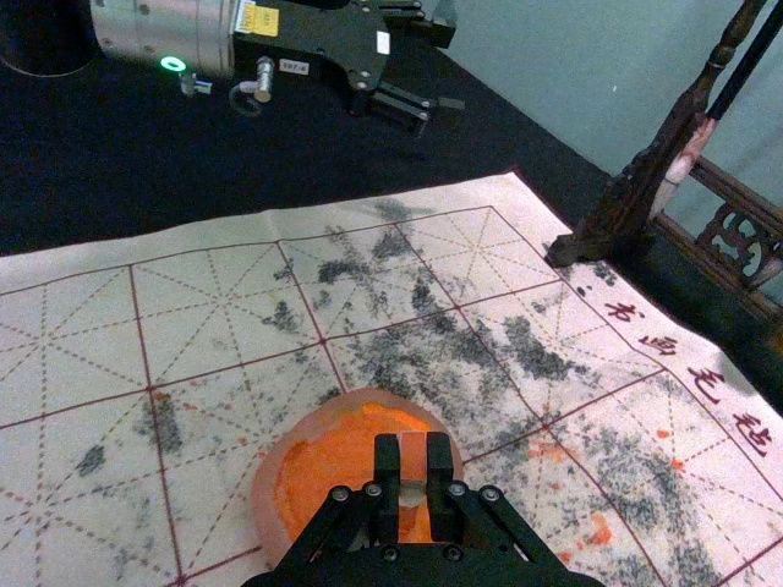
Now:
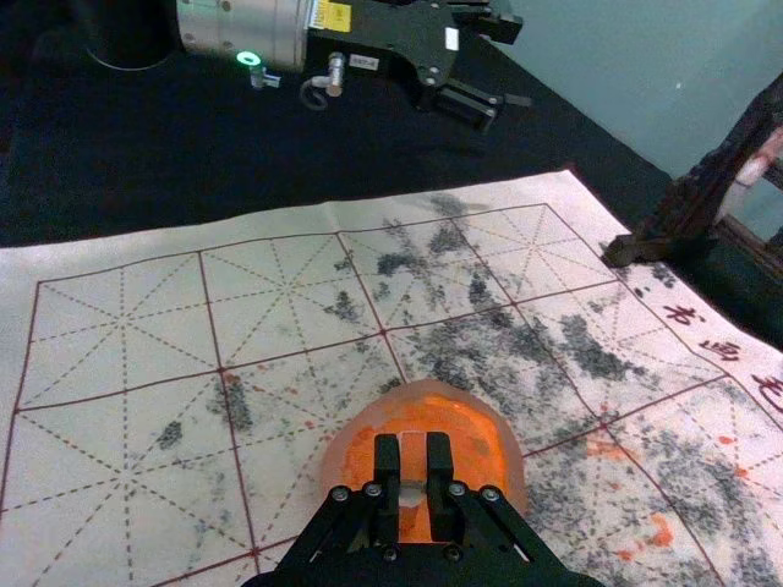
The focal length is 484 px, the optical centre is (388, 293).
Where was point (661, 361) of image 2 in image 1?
[602, 358]
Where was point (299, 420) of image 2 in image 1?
[232, 437]
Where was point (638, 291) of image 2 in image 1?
[580, 290]
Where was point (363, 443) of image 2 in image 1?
[298, 457]
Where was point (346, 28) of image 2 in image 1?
[274, 32]
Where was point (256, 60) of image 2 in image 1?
[181, 66]
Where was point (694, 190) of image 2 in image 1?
[628, 189]
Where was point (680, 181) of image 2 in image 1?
[614, 181]
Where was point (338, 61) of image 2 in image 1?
[266, 66]
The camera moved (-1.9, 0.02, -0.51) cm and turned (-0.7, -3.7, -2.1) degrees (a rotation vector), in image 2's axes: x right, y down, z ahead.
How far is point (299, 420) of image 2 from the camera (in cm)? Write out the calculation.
Match in image 1: (232, 437)
Lens distortion: small
Without the rotation = (232, 437) rotated by (0.7, 3.7, 2.1) degrees = (261, 423)
Parallax in x = 261 - 299 = -38 px
Pixels from centre = 261 - 388 = -127 px
Depth = (focal length * move right - pixels from centre * move ahead) / parallax = (484 * (-1.9) - (-127) * (-0.51)) / (-38) = (-919.6 - 64.77) / (-38) = -984.37 / (-38) = 25.9 cm
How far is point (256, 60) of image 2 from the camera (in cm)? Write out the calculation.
Match in image 1: (181, 66)
Lens distortion: small
Without the rotation = (181, 66) rotated by (0.7, 3.7, 2.1) degrees = (224, 58)
Parallax in x = 224 - 256 = -32 px
Pixels from centre = 224 - 388 = -164 px
Depth = (focal length * move right - pixels from centre * move ahead) / parallax = (484 * (-1.9) - (-164) * (-0.51)) / (-32) = (-919.6 - 83.64) / (-32) = -1003.24 / (-32) = 31.4 cm
